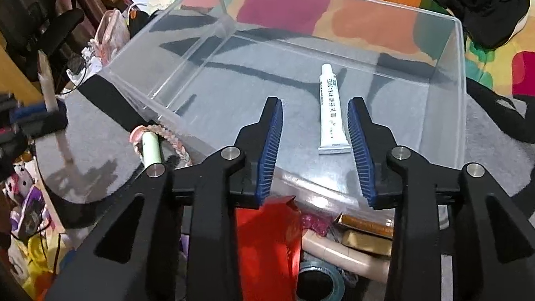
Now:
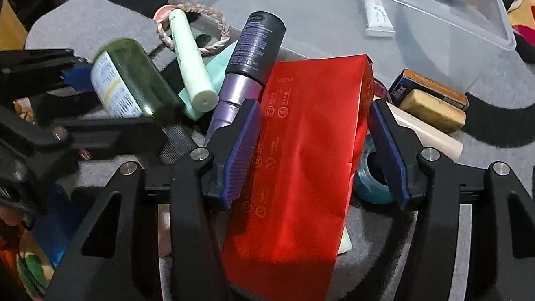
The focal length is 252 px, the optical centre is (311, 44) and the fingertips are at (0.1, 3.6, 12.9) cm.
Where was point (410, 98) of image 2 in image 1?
[347, 236]
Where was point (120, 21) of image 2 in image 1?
[106, 131]
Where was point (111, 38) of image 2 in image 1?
[100, 150]
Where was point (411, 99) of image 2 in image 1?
[348, 237]
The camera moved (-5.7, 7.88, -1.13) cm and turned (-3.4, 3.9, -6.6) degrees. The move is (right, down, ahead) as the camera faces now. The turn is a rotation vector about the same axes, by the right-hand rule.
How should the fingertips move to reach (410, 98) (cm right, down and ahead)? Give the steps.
In image 1: (347, 236)
Lens distortion: too large to triangulate
Depth by eye ≈ 13.5 cm
Right of the camera ≈ 5.7 cm
Down from the camera ≈ 3.2 cm
Offset = (right, down, depth) − fingertips = (5.7, 3.2, 13.5) − (0.1, 3.6, 12.9) = (5.6, -0.4, 0.6) cm
Would closing now pinch that exact spot? no
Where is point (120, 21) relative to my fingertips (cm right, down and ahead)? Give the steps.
In image 1: (106, 131)
Lens distortion: too large to triangulate
Depth by eye ≈ 18.9 cm
Right of the camera ≈ -18.3 cm
Down from the camera ≈ -2.2 cm
Offset = (right, down, depth) − fingertips = (-18.3, -2.2, 18.9) − (0.1, 3.6, 12.9) = (-18.4, -5.8, 6.0) cm
Would closing now pinch that exact spot? no
